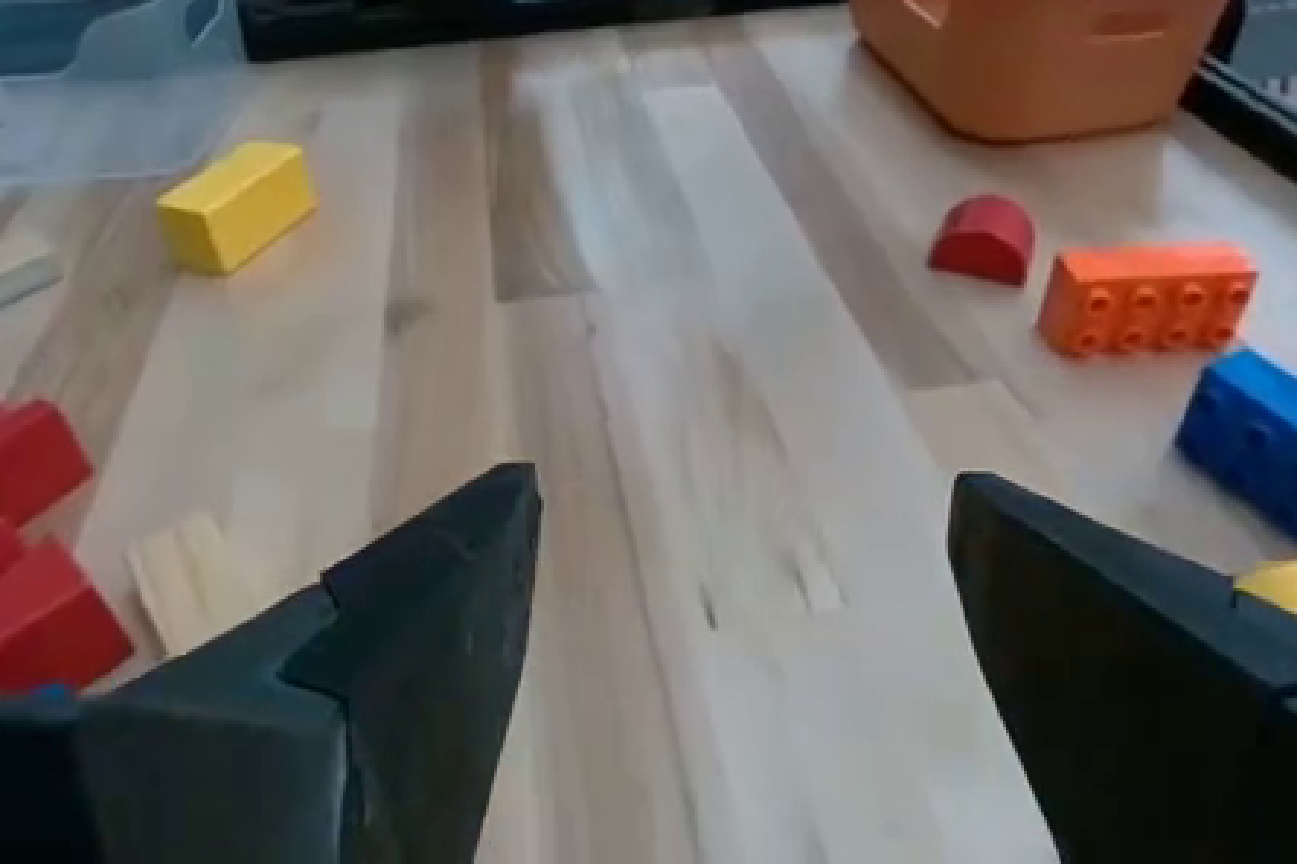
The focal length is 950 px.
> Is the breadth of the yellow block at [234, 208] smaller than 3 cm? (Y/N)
N
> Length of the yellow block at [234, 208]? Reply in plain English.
Lengthwise, the yellow block at [234, 208] comes in at around 6.5 cm.
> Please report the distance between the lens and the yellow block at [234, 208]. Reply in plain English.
Looking through the camera, the yellow block at [234, 208] is about 38.8 cm away.
